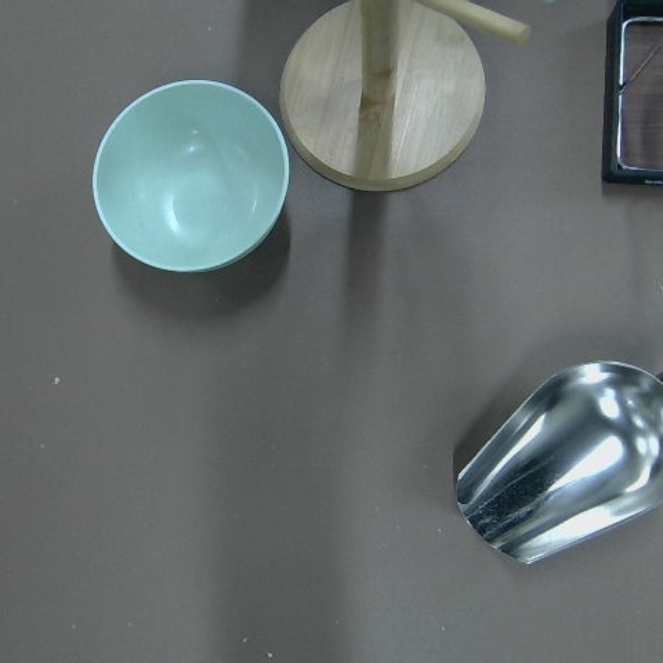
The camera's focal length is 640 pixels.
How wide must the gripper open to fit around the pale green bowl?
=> 13.3 cm
